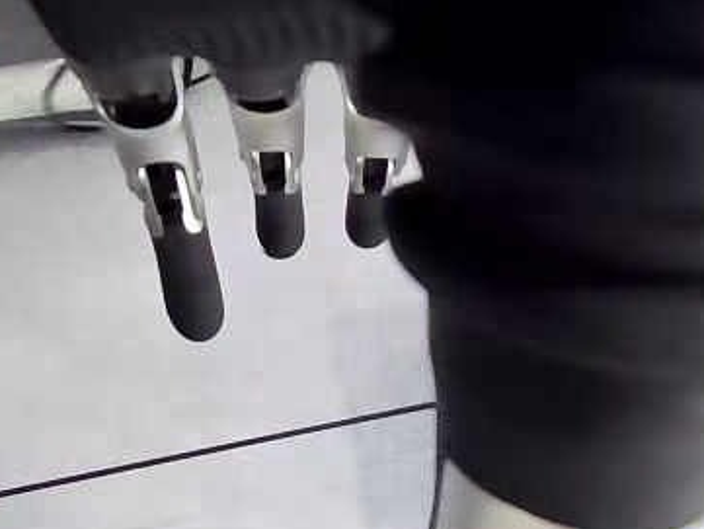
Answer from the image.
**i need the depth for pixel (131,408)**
50.5 centimetres

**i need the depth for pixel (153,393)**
51.4 centimetres

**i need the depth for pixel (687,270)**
6.9 centimetres

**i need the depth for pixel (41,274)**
58.1 centimetres

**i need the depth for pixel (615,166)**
6.6 centimetres

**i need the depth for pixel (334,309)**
56.3 centimetres

